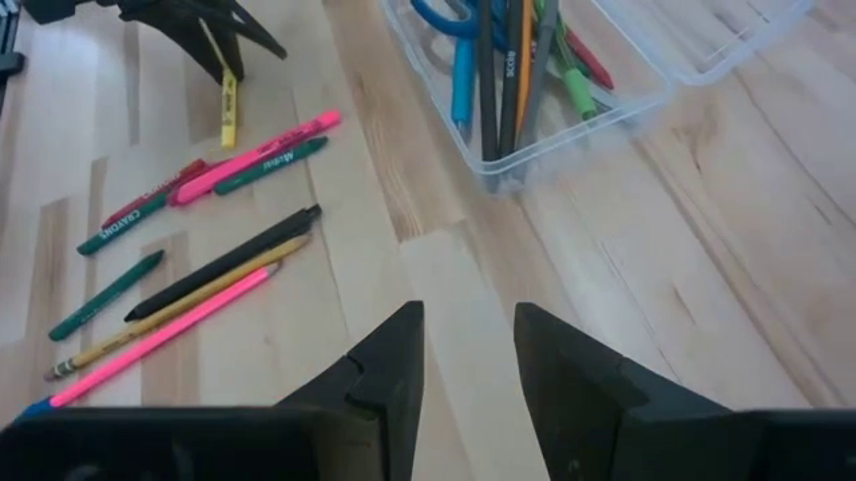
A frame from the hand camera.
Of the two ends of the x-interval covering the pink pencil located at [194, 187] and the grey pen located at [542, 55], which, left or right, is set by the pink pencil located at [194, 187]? left
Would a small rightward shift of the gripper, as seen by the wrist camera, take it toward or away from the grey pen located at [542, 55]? toward
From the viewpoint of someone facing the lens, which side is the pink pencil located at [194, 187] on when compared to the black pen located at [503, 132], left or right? right
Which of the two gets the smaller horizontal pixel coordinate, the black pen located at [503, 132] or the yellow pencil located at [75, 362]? the yellow pencil
